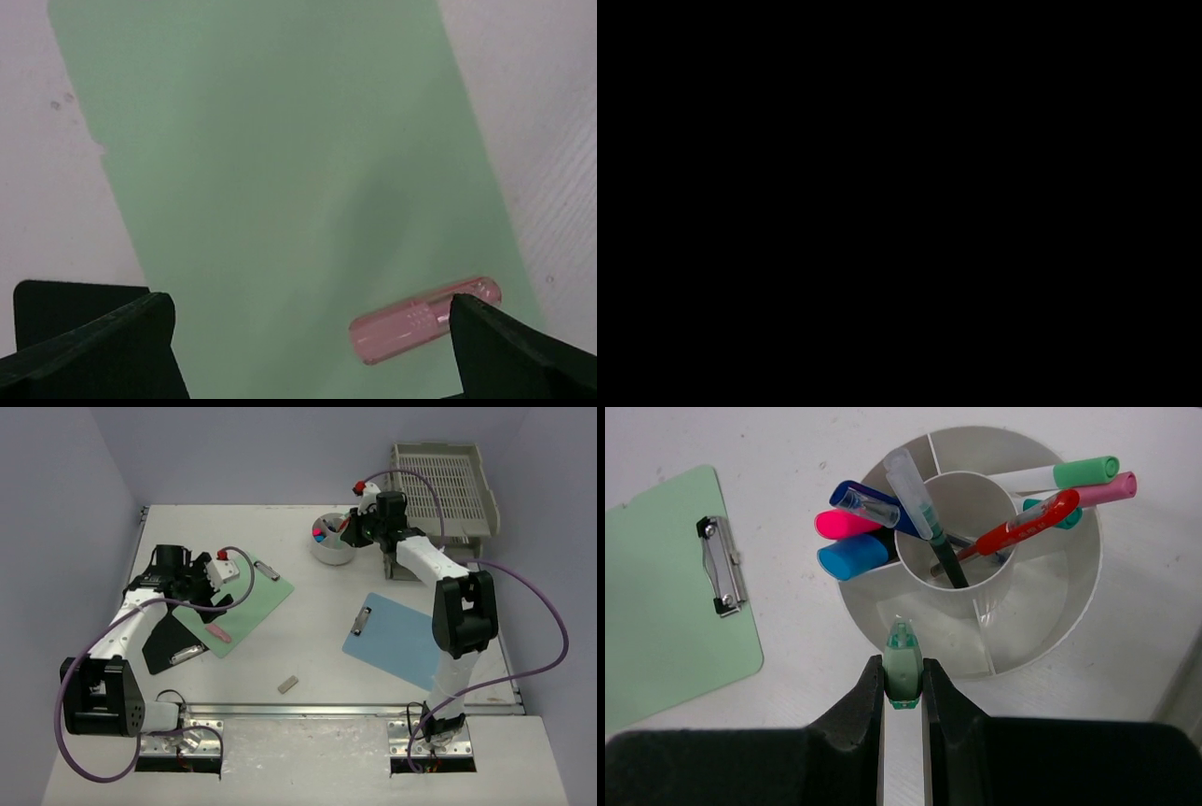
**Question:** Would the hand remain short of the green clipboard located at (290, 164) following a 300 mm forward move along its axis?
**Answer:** no

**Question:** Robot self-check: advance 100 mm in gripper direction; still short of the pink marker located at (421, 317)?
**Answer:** no

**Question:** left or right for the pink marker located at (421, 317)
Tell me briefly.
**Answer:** It's right for the pink marker located at (421, 317).

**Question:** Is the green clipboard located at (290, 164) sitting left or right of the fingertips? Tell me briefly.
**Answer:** That's left.

